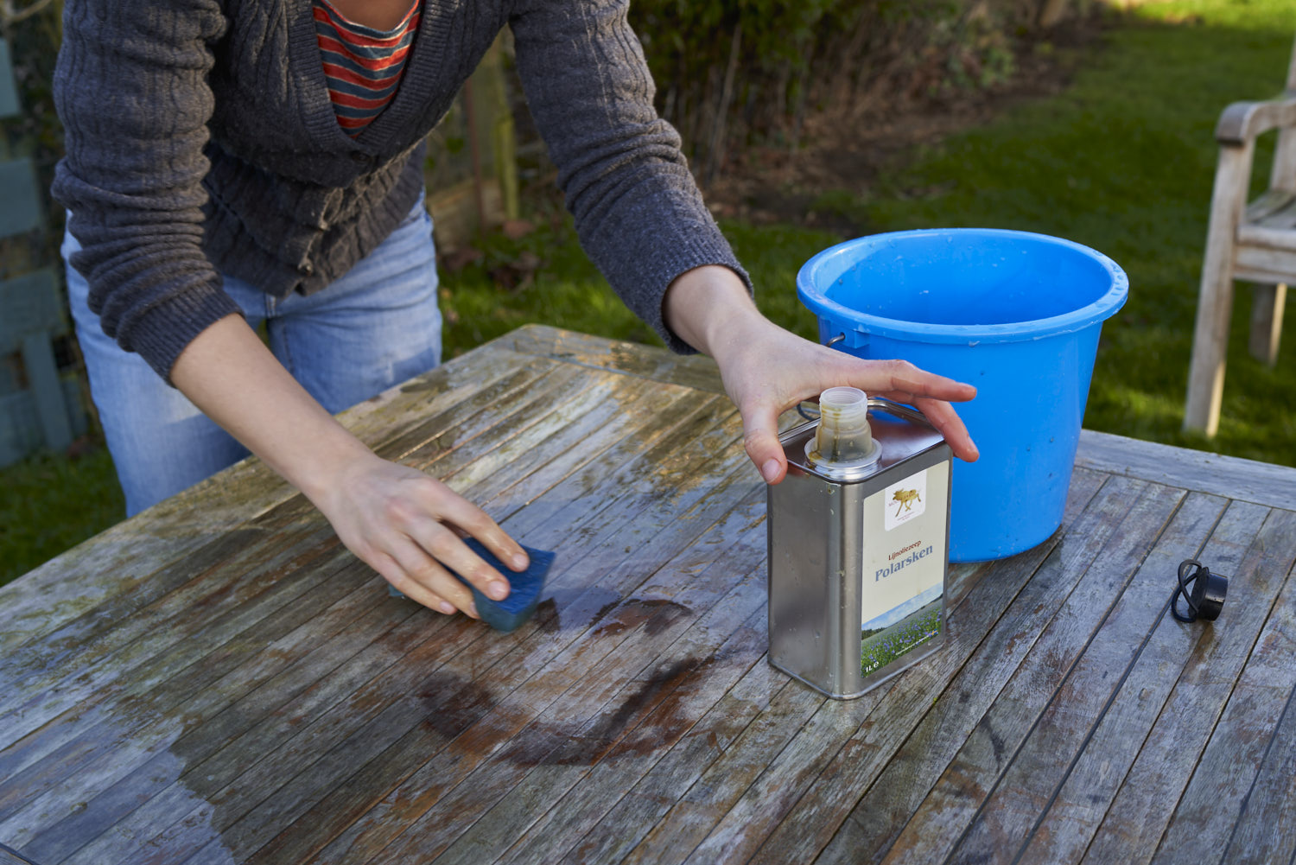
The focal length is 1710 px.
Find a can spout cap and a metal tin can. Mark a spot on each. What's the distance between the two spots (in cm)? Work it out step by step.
Can spout cap: pixel (842, 429), depth ≈ 123.6 cm
Metal tin can: pixel (860, 556), depth ≈ 124.6 cm
Difference across the image ≈ 9.3 cm
Depth difference = 124.6 - 123.6 = 1.0 cm
Distance = √(difference across the image² + depth difference²) = √(9.3² + 1.0²) = 9.4 cm
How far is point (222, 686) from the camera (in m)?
1.342
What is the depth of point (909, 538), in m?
1.276
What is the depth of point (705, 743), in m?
1.264
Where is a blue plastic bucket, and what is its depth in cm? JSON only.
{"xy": [989, 347], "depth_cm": 134.4}
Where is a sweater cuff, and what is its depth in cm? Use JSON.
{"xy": [176, 327], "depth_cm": 145.2}
